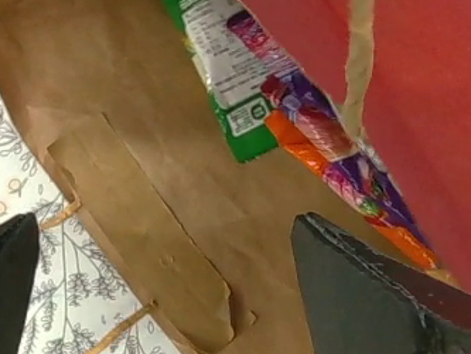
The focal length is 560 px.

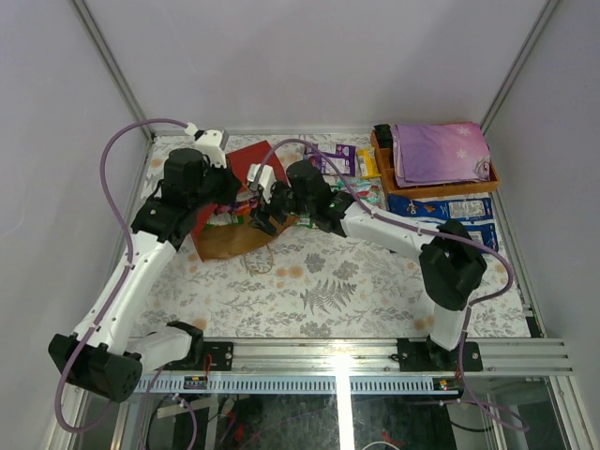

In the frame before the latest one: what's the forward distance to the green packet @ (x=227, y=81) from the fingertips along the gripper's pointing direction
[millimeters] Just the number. 168
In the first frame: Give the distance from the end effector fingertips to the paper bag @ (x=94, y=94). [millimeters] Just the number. 206
